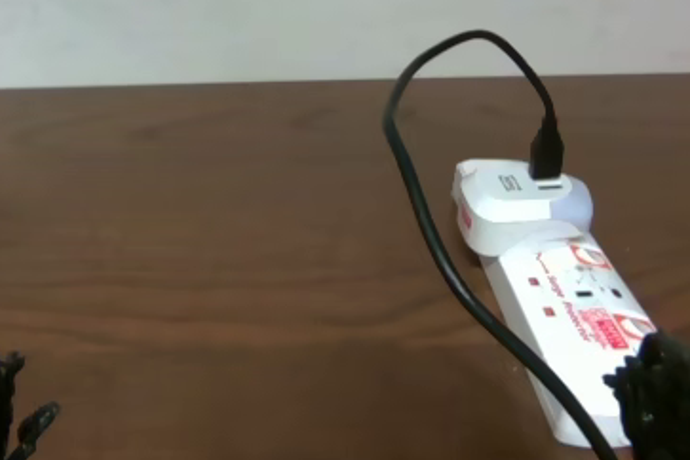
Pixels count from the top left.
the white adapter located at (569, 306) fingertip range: 10 inches.
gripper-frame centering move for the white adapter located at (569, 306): Right by 5 inches, down by 4 inches.
